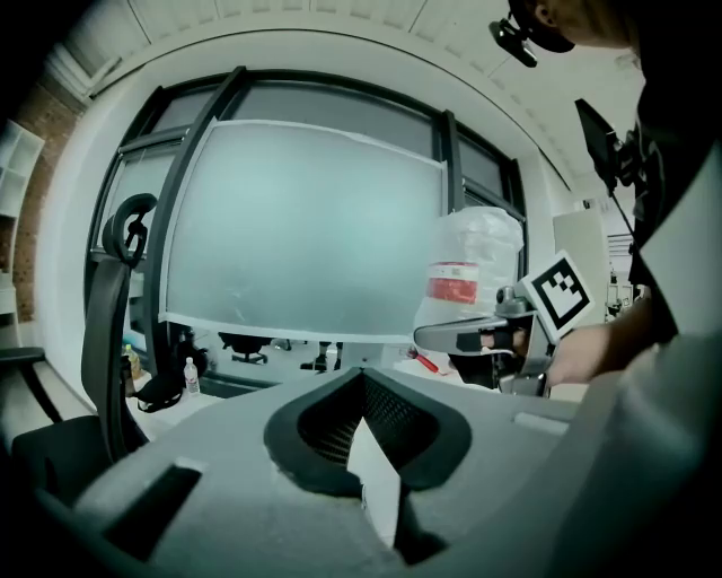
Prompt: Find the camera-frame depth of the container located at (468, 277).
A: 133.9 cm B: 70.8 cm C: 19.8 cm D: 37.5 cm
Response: D

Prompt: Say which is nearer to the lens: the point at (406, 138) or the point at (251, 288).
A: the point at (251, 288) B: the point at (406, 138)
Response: A

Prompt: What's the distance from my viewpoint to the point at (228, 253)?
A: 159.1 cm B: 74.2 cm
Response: B

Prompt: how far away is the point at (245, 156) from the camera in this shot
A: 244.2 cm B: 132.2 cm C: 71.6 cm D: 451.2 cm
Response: C

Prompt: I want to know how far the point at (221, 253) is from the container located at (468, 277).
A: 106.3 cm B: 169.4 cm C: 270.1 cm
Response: A

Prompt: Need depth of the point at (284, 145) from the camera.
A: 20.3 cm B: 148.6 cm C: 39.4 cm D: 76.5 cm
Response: D

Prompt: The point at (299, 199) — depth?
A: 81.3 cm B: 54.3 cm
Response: A

